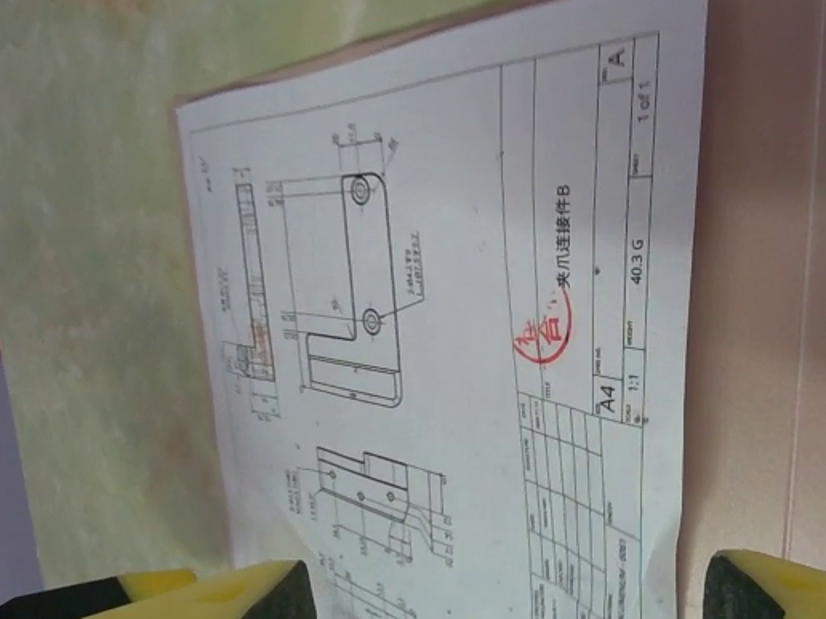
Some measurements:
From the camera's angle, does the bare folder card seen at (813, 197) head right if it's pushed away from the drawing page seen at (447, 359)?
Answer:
yes
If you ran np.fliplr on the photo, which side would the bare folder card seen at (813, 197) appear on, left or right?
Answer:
left
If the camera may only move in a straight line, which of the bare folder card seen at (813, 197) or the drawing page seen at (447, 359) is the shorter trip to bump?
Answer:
the bare folder card
